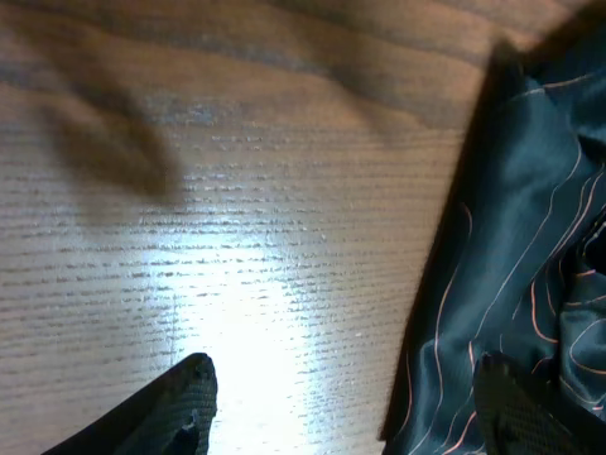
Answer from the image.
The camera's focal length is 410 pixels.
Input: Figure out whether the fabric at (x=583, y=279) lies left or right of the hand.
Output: right
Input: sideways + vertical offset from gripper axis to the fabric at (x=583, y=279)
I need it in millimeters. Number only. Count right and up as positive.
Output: [114, -36]
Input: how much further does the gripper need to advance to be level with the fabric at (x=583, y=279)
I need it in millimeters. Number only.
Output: 94
